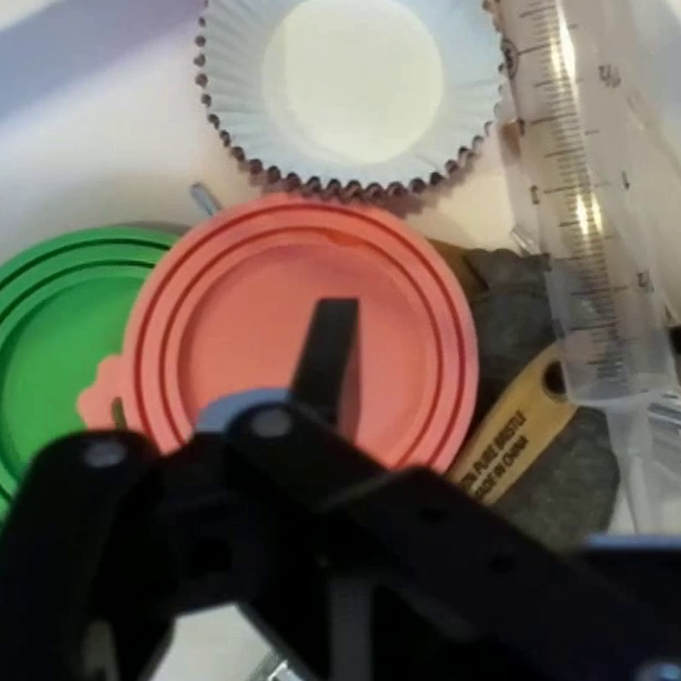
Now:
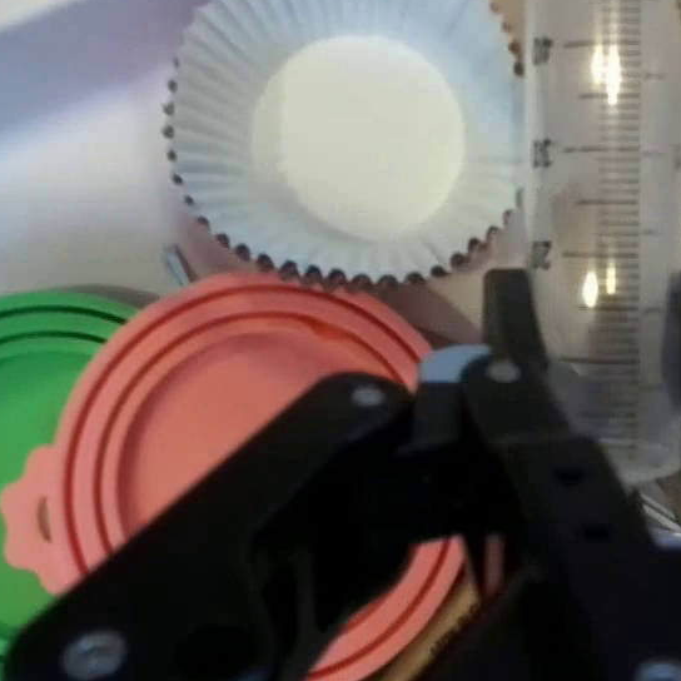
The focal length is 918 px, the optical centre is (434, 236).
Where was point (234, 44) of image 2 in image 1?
[246, 3]
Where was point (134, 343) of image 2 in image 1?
[180, 263]
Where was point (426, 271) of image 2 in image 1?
[426, 177]
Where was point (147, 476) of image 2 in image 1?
[203, 371]
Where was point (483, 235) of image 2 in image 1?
[470, 144]
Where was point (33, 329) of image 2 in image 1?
[91, 261]
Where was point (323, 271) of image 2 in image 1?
[342, 182]
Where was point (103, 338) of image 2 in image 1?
[152, 263]
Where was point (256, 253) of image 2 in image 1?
[285, 172]
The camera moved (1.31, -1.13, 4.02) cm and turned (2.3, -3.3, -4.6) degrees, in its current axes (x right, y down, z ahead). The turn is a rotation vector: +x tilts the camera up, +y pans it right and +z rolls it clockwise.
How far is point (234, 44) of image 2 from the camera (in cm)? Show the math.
Match in image 1: (246, 3)
Lens distortion: small
With the camera's turn undone = (246, 3) rotated by (-2.3, 3.3, 4.6) degrees = (319, 32)
Parallax in x = 319 − 234 = 85 px
Pixels from centre = 319 − 434 = -115 px
Depth = (focal length × move right − pixels from centre × move ahead) / parallax = (918 × 1.31 − (-115) × 4.02) / 85 = (1202.58 − (-462.3)) / 85 = 1664.88 / 85 = 19.6 cm
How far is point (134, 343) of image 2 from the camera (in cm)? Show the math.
Match in image 1: (180, 263)
Lens distortion: small
With the camera's turn undone = (180, 263) rotated by (-2.3, 3.3, 4.6) degrees = (233, 281)
Parallax in x = 233 − 134 = 99 px
Pixels from centre = 233 − 434 = -201 px
Depth = (focal length × move right − pixels from centre × move ahead) / parallax = (918 × 1.31 − (-201) × 4.02) / 99 = (1202.58 − (-808.02)) / 99 = 2010.6 / 99 = 20.3 cm
